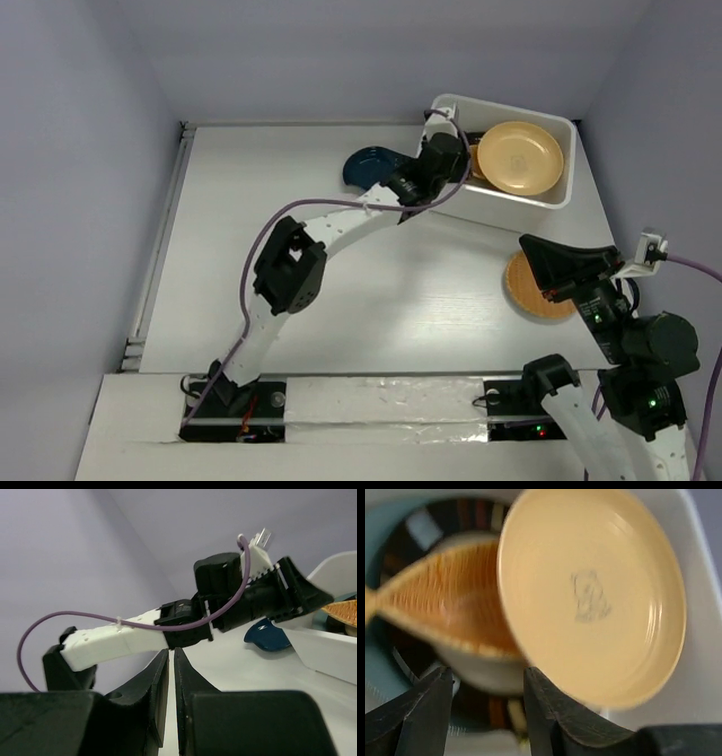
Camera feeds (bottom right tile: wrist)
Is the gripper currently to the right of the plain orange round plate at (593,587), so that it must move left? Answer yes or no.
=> No.
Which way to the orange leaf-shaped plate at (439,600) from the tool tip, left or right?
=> My answer: left.
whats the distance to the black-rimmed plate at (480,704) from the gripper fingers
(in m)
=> approx 0.085 meters
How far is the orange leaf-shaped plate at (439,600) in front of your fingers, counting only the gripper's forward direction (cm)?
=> Roughly 8.6 centimeters.
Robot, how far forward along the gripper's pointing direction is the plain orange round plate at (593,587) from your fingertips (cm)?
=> 12.5 centimeters or so.
